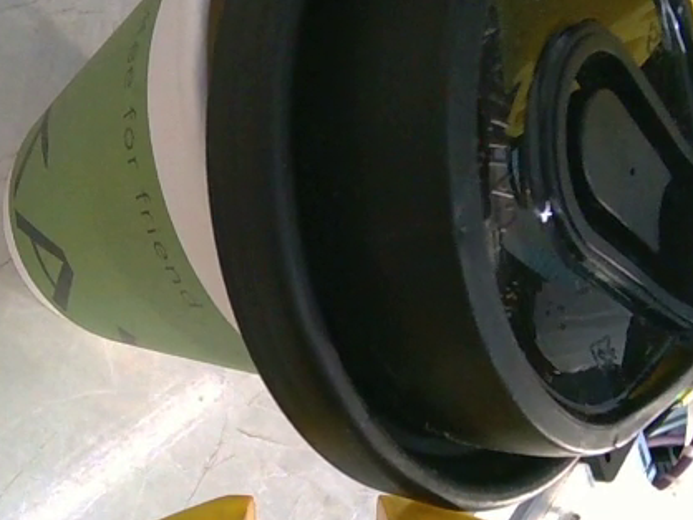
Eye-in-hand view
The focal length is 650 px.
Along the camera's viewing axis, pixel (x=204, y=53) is 63 millimeters out.
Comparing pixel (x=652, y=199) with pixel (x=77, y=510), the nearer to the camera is pixel (x=652, y=199).
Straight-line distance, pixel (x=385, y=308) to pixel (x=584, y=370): 30 millimeters.
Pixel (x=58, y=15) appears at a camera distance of 166 millimeters.
